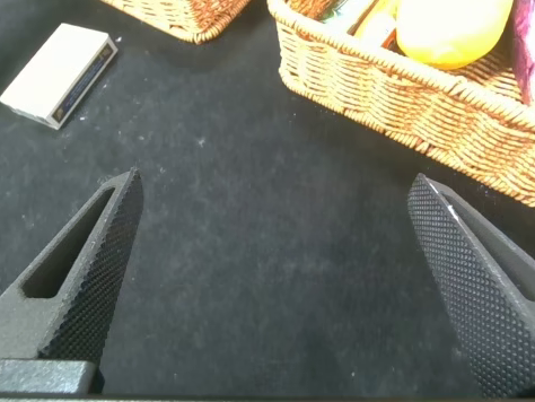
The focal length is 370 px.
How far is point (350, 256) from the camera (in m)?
0.223
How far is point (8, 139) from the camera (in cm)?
32.1
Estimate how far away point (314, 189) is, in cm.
24.6
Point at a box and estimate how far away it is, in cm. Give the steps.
Position in the image: (59, 73)
Edges: (27, 116), (93, 30)
Size in the image = √((93 − 27)² + (116 − 30)²) = 108 px
True size ≈ 9.7 cm
Depth = focal length × true size ÷ size in the image = 370 × 9.7 ÷ 108 = 33.2 cm
